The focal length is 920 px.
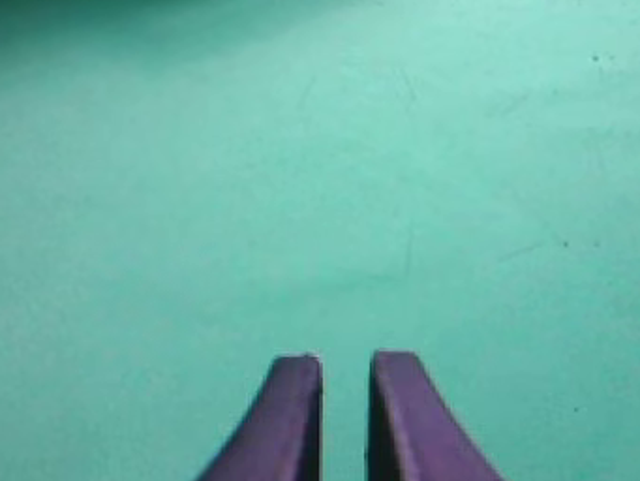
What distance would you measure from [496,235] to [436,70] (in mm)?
114

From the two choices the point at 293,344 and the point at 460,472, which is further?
the point at 293,344

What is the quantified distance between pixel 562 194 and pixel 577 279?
4.7 cm

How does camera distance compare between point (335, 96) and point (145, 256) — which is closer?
point (145, 256)

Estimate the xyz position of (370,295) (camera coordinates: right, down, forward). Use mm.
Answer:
(18, 20, 332)

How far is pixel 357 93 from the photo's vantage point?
42.1cm

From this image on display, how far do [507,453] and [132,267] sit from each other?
0.14 m

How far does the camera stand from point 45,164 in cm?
37.2

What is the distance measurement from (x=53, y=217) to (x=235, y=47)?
0.14m

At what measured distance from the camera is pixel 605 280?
1.132 feet

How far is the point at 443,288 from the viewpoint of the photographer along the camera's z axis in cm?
33.7

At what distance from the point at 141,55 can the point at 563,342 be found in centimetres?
23.5

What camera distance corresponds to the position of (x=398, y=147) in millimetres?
395

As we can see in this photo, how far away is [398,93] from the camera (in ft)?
1.39

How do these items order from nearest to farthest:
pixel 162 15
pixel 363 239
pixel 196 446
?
pixel 196 446 → pixel 363 239 → pixel 162 15

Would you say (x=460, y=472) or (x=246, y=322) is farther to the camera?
(x=246, y=322)

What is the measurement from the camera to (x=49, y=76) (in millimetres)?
415

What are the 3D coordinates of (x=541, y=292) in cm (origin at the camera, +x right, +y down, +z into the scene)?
(8.1, 1.9, 33.9)

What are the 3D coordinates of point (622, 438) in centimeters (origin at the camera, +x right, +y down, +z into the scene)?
(9.5, 6.2, 29.6)

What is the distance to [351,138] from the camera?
397 millimetres

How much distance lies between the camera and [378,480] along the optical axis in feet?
0.35

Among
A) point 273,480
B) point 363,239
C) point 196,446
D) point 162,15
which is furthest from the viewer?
point 162,15

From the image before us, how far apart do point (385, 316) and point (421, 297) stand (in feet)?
0.05
